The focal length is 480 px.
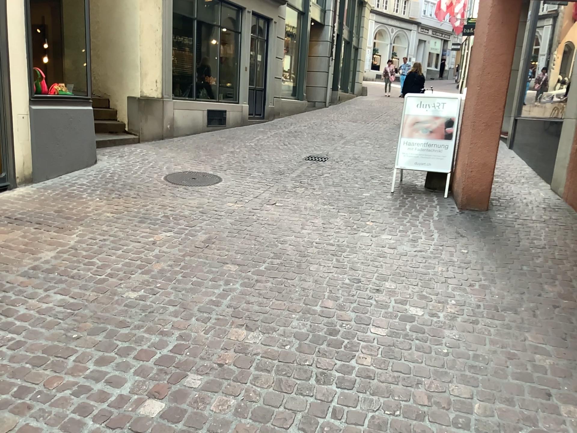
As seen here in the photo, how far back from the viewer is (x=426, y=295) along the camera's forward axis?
10.4ft

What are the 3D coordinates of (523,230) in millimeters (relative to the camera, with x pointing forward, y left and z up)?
(4406, -2197, -122)

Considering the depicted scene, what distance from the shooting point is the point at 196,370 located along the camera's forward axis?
92.2 inches

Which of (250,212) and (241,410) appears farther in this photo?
(250,212)

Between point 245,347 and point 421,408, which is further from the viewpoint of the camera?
point 245,347

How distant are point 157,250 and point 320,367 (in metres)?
1.89

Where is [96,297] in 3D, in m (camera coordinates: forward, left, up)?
(3.02, 1.18, -0.51)

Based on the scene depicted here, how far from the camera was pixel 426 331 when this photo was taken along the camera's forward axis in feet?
8.96

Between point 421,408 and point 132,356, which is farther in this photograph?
point 132,356

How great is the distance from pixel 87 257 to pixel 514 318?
2.96 metres

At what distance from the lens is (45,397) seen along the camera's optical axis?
2.13 metres

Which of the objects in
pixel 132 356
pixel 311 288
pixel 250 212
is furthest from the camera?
pixel 250 212

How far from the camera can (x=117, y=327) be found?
2699mm

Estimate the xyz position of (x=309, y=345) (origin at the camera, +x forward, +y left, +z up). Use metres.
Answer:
(2.57, -0.13, -0.69)

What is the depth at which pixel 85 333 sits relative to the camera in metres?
2.62

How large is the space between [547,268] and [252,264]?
221cm

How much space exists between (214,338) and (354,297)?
38.5 inches

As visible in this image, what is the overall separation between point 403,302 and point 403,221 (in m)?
1.69

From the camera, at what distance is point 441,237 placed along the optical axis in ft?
13.8

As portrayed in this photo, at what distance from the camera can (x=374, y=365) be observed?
2.42 meters

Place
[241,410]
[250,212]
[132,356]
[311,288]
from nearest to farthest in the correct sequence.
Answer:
1. [241,410]
2. [132,356]
3. [311,288]
4. [250,212]

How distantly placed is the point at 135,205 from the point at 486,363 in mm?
3605

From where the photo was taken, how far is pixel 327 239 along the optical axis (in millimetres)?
4098
